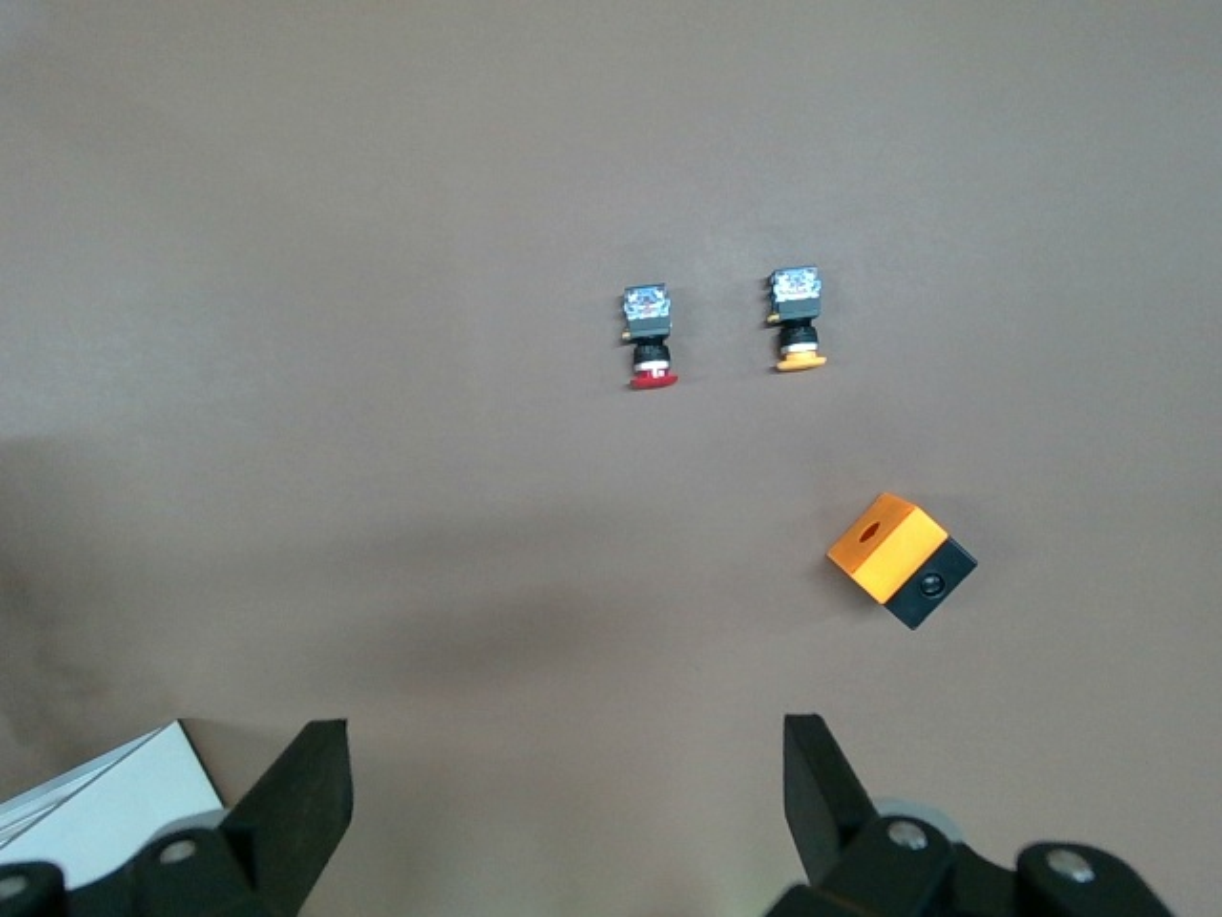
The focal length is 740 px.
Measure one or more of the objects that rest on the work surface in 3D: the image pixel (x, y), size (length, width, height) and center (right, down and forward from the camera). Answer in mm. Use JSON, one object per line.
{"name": "yellow push button switch", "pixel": [894, 537], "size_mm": [71, 44, 76], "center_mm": [211, 65, 579]}
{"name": "orange and black block", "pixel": [894, 551], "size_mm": [74, 71, 76], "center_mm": [222, 74, 579]}

